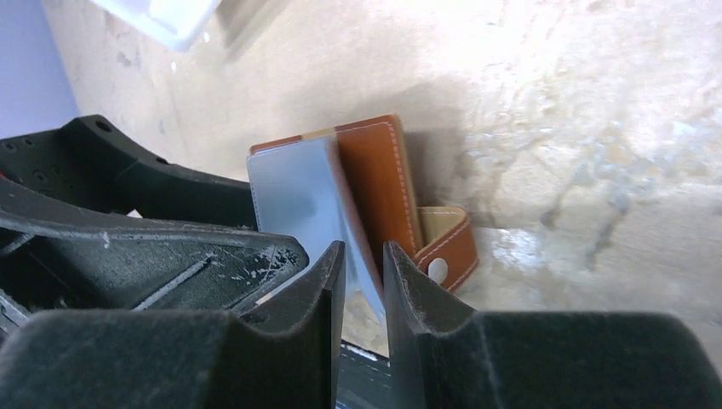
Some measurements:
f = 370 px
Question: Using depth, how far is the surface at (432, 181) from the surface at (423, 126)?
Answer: 2.6 cm

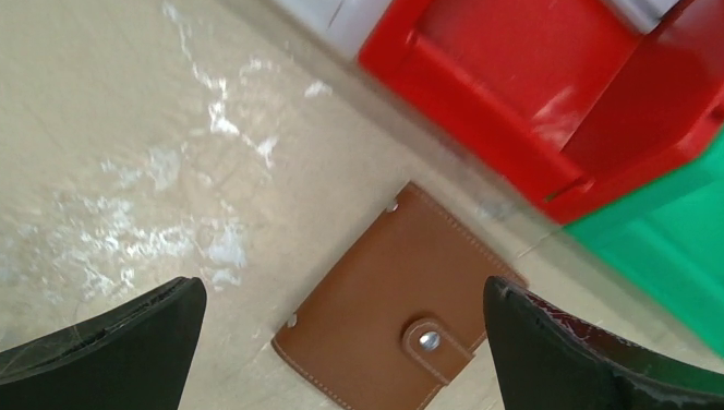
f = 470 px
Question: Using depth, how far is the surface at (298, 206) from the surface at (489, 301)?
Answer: 11.6 cm

